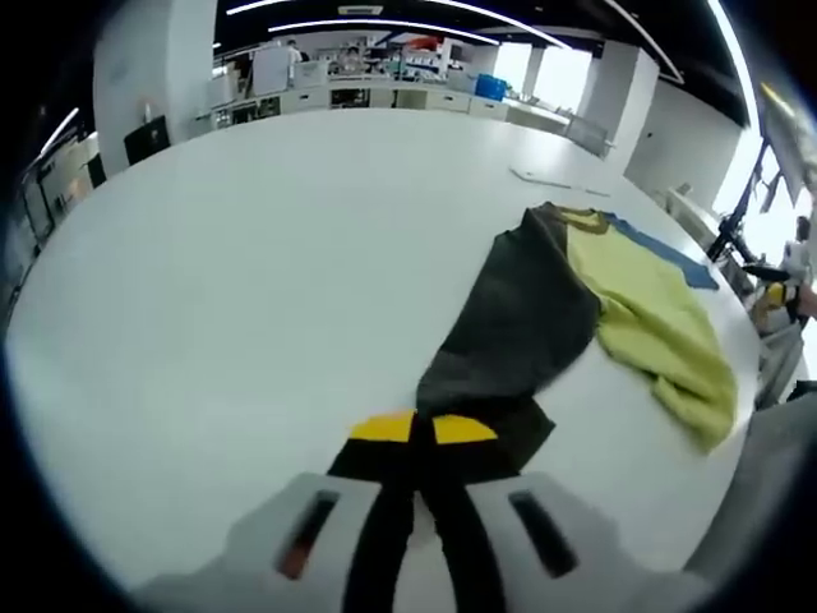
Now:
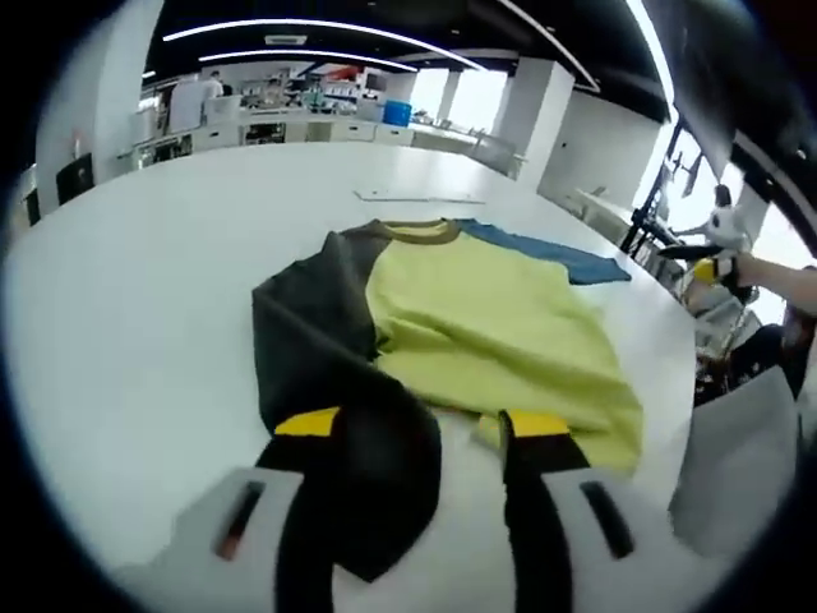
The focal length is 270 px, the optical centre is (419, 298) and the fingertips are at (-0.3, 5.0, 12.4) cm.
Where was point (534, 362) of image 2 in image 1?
[683, 342]
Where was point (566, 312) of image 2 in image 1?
[688, 308]
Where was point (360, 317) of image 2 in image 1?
[584, 290]
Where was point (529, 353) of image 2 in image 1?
[682, 334]
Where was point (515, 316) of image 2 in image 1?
[661, 305]
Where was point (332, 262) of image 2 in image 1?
[541, 237]
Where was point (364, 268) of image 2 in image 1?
[562, 247]
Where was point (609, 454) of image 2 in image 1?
[713, 418]
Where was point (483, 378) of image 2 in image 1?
[655, 349]
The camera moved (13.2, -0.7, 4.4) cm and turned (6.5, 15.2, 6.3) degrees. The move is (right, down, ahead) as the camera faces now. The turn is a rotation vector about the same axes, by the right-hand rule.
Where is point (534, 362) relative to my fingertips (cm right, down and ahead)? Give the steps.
Same point in image 1: (683, 342)
Lens distortion: too large to triangulate
Depth ≈ 18.6 cm
Right of the camera ≈ 8.6 cm
Down from the camera ≈ 4.8 cm
From the fingertips = (right, down, depth) - fingertips = (8.6, 4.8, 18.6) - (-0.3, 5.0, 12.4) = (8.9, -0.2, 6.2) cm
Between the fingers? no
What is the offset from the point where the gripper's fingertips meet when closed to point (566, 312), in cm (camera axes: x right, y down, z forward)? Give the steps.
Same point in image 1: (688, 308)
Lens distortion: too large to triangulate
Depth ≈ 27.2 cm
Right of the camera ≈ 16.5 cm
Down from the camera ≈ 1.6 cm
From the fingertips = (right, down, depth) - fingertips = (16.5, 1.6, 27.2) - (-0.3, 5.0, 12.4) = (16.8, -3.4, 14.8) cm
Between the fingers? no
